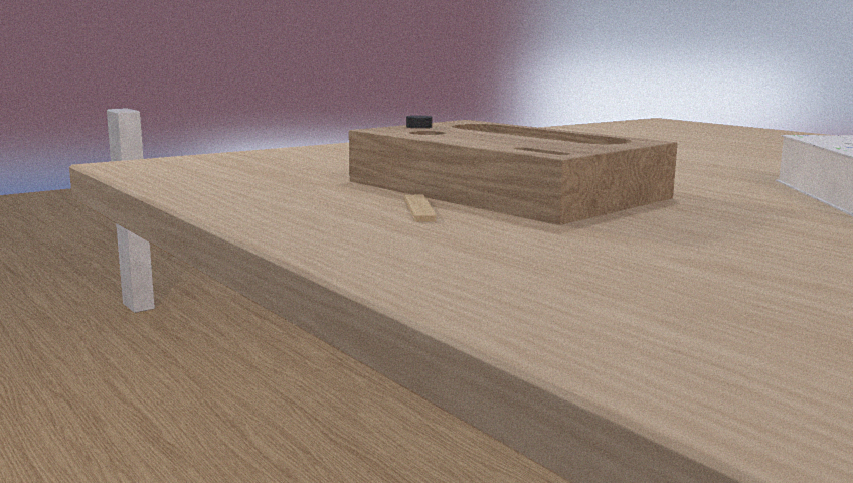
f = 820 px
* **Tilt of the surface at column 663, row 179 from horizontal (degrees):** 90
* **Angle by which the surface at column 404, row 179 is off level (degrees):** 90
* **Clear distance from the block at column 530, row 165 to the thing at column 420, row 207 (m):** 0.008
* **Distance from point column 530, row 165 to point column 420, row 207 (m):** 0.072
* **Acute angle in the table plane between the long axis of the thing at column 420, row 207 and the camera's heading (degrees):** 7
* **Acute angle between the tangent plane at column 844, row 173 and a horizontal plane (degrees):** 90
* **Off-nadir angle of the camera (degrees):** 76
